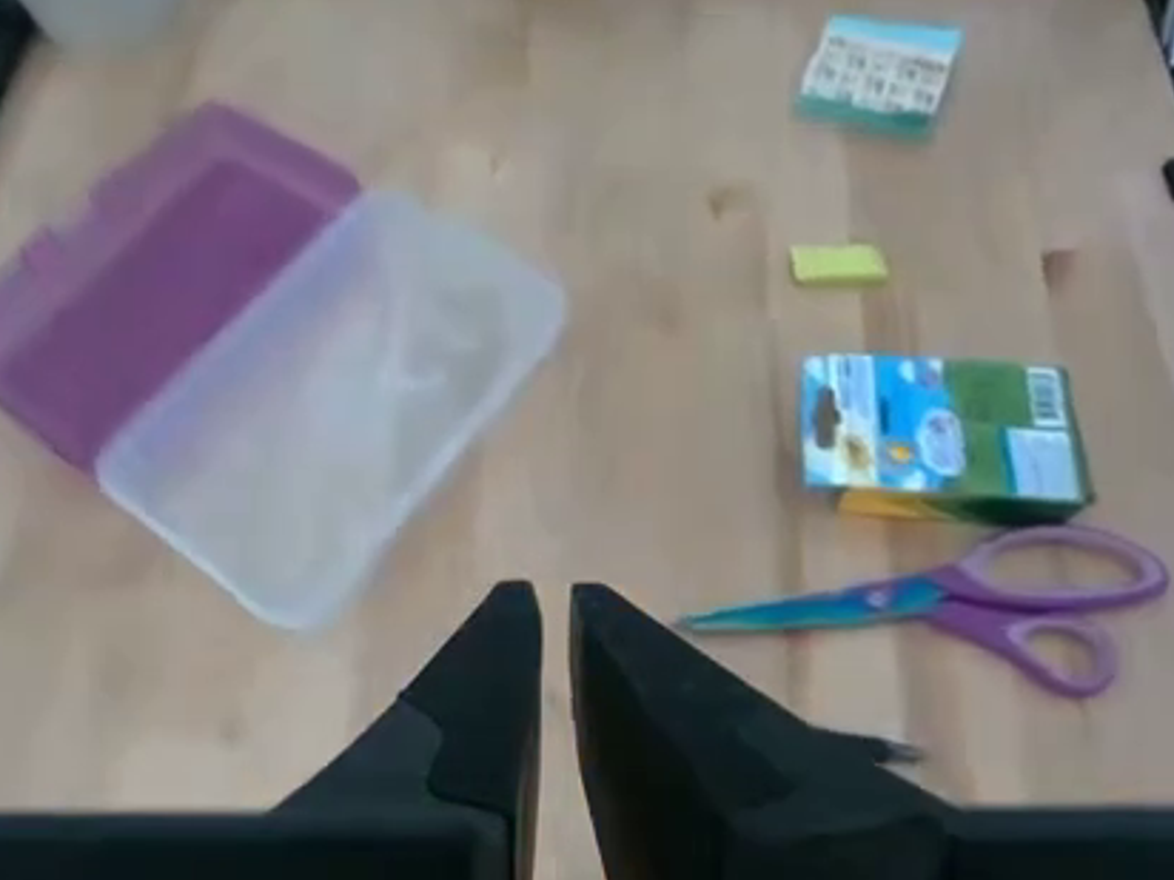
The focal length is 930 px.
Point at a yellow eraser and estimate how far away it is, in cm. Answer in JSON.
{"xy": [827, 263], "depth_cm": 48.6}
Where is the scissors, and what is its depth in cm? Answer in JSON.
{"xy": [993, 613], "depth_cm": 39.1}
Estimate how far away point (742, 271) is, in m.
0.492
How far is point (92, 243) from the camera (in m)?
0.518
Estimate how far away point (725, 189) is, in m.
0.519
